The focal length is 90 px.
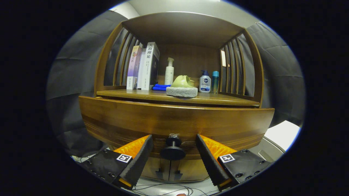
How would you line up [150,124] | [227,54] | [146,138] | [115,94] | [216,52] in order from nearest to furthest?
1. [146,138]
2. [150,124]
3. [115,94]
4. [227,54]
5. [216,52]

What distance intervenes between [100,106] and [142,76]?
0.243 metres

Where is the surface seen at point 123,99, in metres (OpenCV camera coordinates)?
(-0.135, -0.007, 0.200)

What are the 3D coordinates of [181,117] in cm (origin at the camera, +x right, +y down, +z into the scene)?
(0.8, 3.0, 14.5)

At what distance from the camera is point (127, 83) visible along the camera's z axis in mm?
330

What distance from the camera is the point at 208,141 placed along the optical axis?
0.118 m

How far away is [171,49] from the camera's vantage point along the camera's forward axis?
1.650ft

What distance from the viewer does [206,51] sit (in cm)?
49.7

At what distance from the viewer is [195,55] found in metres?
0.509

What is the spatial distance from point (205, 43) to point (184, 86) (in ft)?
1.617

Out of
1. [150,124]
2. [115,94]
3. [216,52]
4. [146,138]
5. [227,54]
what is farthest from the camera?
[216,52]

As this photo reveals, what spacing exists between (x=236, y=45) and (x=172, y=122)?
19.32 inches

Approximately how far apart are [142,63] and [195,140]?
1.279 feet

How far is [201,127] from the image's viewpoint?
0.147m

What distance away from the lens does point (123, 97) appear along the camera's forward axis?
0.653ft

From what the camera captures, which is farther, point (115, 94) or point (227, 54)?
point (227, 54)

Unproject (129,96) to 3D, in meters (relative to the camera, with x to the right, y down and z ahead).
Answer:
(-0.116, -0.016, 0.199)

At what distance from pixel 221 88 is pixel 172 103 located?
0.434 meters

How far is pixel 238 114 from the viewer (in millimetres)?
142

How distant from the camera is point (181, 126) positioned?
0.147 m

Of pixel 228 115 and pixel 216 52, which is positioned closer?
pixel 228 115

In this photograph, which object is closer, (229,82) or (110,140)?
(110,140)

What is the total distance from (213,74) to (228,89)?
12.4 centimetres
